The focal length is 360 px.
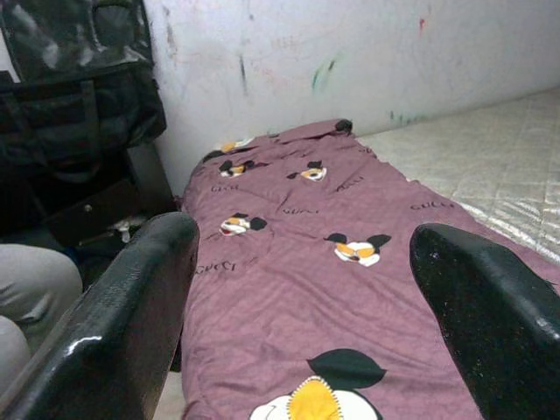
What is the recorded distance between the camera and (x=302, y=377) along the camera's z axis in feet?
1.597

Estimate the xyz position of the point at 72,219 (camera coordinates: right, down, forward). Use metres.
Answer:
(-0.614, 0.030, 1.040)

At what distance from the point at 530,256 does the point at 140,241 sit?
2.271 feet

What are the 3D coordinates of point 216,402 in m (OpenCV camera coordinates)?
(-0.090, 0.265, 0.487)

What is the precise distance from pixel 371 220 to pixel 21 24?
1.232 m

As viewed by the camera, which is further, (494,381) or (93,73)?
(93,73)

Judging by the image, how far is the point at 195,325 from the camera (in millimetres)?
642

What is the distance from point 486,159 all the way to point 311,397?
0.919 meters

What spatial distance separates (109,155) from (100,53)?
448 millimetres

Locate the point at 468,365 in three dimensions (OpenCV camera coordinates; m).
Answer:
(0.040, 0.034, 0.076)

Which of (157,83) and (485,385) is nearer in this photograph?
(485,385)

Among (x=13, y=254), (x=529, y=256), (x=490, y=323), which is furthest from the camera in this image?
(x=13, y=254)

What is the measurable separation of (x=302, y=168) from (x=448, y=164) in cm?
45.0

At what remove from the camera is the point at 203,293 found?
28.06 inches

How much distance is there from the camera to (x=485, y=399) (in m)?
0.071

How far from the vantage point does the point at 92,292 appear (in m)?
0.063

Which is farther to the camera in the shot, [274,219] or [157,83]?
[157,83]

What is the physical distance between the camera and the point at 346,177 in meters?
1.056

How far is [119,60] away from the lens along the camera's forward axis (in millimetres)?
1203

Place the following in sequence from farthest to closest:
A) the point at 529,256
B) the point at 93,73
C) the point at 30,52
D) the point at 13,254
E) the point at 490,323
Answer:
the point at 30,52 > the point at 93,73 > the point at 13,254 > the point at 529,256 > the point at 490,323

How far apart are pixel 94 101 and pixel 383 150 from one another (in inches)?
37.14

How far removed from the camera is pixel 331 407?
44.1 cm

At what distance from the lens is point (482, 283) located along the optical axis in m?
0.069
